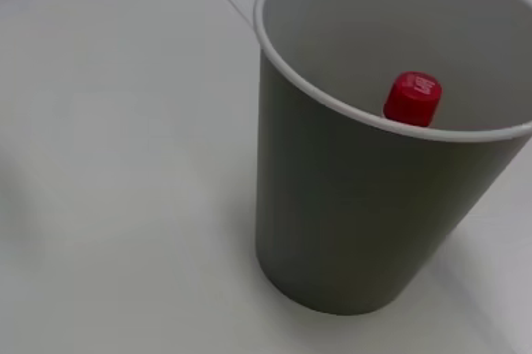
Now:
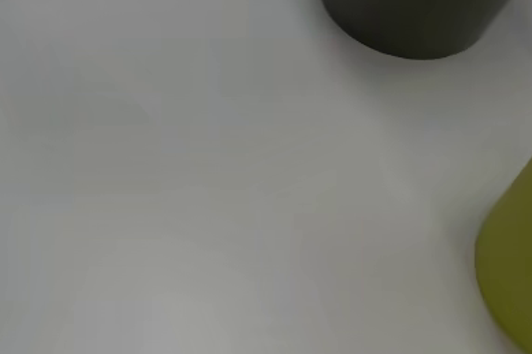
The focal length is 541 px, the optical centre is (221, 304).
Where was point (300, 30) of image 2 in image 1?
[237, 293]
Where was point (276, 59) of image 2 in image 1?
[217, 326]
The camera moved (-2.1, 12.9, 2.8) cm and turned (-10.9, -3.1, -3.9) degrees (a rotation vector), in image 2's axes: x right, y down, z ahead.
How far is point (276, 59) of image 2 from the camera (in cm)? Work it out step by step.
Match in image 1: (217, 326)
Lens distortion: small
Without the rotation = (217, 326) rotated by (10.9, 3.1, 3.9) degrees = (249, 223)
Parallax in y = 223 - 59 = 164 px
Pixels from centre = 223 - 304 = -81 px
Depth = (focal length * move down - pixels from centre * move ahead) / parallax = (541 * 12.9 - (-81) * 2.8) / 164 = (6978.9 - (-226.8)) / 164 = 7205.7 / 164 = 43.9 cm
